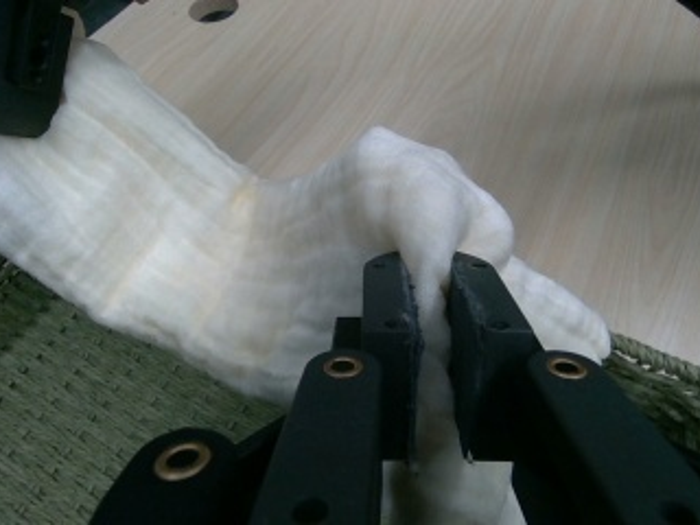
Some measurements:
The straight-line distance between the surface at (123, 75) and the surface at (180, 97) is 11.3 inches.
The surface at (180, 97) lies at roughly 16.5 inches from the camera.
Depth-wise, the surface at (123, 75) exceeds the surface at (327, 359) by 3.2 inches.
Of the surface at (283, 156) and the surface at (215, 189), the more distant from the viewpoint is the surface at (283, 156).
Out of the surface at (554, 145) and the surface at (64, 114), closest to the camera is the surface at (64, 114).
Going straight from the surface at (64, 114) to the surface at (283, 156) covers 9.4 inches.
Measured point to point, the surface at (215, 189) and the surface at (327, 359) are 4.5 inches apart.
